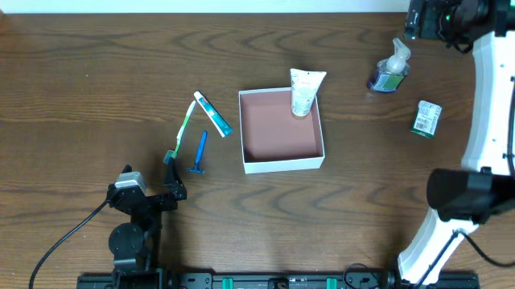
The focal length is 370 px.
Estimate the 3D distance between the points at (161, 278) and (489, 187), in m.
0.53
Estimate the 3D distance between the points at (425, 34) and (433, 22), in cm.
2.4
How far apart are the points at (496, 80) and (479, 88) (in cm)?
3.1
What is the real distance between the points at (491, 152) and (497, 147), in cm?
1.0
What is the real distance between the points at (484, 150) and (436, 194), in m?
0.10
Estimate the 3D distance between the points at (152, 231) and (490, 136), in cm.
55.9
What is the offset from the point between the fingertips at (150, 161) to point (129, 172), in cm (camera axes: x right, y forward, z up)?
-4.4, 0.3, -2.2
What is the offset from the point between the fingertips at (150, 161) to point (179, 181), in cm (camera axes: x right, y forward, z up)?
6.2, -1.6, -4.0
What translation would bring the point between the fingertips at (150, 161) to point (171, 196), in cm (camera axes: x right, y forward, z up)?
5.0, -2.9, -6.8
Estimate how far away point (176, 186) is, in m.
0.70
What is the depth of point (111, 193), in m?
0.71
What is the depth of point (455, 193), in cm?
48.0
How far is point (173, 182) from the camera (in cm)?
69.5
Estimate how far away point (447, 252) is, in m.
0.60
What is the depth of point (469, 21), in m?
0.48
